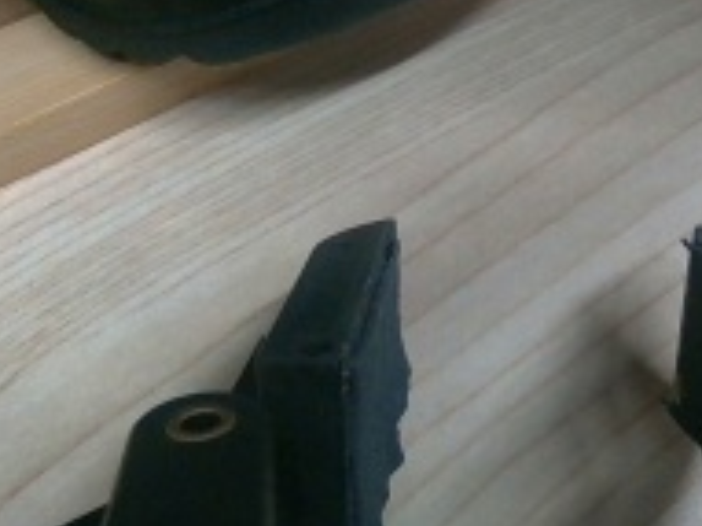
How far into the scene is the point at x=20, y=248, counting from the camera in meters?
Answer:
Roughly 0.13 metres.
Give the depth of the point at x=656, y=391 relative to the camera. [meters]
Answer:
Roughly 0.11 metres from the viewpoint.
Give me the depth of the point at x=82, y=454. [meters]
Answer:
It's about 0.11 metres away.
